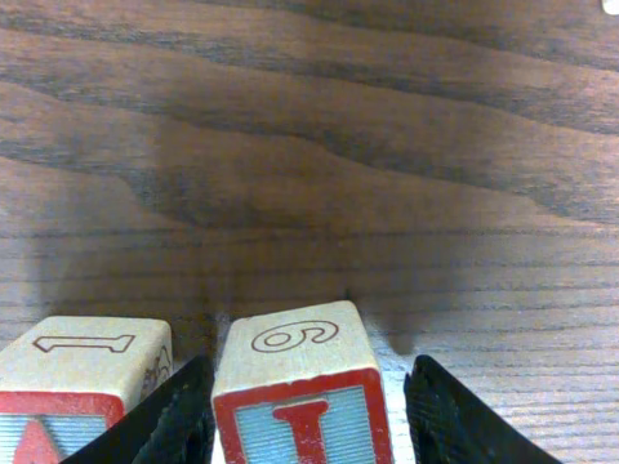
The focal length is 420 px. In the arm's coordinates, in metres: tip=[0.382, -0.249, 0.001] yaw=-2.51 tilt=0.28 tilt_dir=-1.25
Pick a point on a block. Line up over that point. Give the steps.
Block: at (298, 404)
Where the gripper would land: (304, 380)
Gap right in the picture ≈ -0.003 m
Gap up in the picture ≈ 0.010 m (as if seen from straight overhead; perspective puts the point's pixel below the landing spot)
Picture right, in the arm's axes = (cos(yaw), sin(yaw)) = (cos(-2.51), sin(-2.51)) = (-0.807, -0.590)
Picture up, in the arm's axes = (-sin(yaw), cos(yaw)) = (0.590, -0.807)
Move = gap right × picture right + gap up × picture up = -0.003 × (-0.807, -0.590) + 0.010 × (0.590, -0.807) = (0.008, -0.006) m
Target = tip + move = (0.382, -0.249) + (0.008, -0.006) = (0.390, -0.255) m
Distance to move = √(0.008² + (-0.006)²) = 0.010 m
Lined up before the move (within 0.02 m)? 0.010 < 0.02, so yes
